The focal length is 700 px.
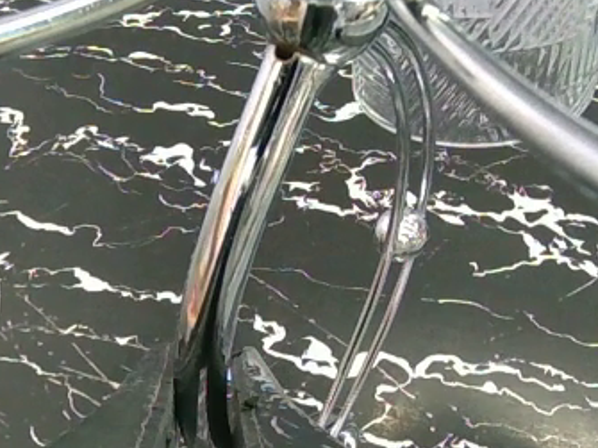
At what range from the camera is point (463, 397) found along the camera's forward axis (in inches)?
15.73

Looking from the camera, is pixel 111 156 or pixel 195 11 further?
pixel 195 11

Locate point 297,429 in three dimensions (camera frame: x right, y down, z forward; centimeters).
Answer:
(0.0, 2.9, 9.6)

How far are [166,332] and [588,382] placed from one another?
0.24m

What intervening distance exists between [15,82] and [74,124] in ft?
0.27

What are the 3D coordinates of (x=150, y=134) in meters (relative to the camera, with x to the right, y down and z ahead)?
(-0.116, -0.070, 0.541)

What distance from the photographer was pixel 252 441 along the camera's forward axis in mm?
93

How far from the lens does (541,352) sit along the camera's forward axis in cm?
41.9

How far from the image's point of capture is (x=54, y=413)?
385 millimetres

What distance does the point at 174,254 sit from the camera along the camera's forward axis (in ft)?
1.52

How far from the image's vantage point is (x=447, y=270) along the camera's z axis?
1.500 feet

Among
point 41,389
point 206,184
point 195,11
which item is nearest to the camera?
point 41,389

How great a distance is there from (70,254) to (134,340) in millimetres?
86

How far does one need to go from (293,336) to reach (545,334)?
0.486 feet

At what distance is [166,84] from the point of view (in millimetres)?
580

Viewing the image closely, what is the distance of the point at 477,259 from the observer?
0.46m

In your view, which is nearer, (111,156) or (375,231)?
(375,231)

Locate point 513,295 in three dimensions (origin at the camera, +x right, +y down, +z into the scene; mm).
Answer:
(131, 45, 445)

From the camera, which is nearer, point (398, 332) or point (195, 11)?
point (398, 332)

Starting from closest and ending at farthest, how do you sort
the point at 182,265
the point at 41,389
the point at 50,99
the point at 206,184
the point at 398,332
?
the point at 41,389 → the point at 398,332 → the point at 182,265 → the point at 206,184 → the point at 50,99

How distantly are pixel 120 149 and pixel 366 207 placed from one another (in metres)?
0.19

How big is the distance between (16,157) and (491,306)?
0.36 metres

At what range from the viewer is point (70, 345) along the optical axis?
0.41 m
